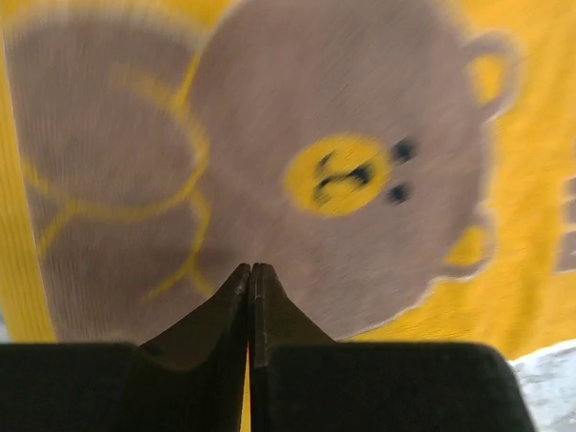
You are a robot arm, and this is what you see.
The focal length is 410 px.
From where the camera is, is point column 408, row 344 the more distant one compared to point column 178, row 95?
=> No.
What's the depth of point column 107, row 232 in this frame?
=> 5.6 inches or so.
Estimate how far from the lens point column 256, row 19 is.
=> It's about 5.6 inches away.
distance camera point column 457, row 193
=> Point column 457, row 193 sits about 7.8 inches away.
what depth is point column 273, row 340 at
=> About 3.1 inches.
Point column 7, row 308 and point column 256, row 19: distance?
=> It comes to 5.2 inches.
Point column 7, row 308 is how far from the camera?
=> Estimated at 5.4 inches.
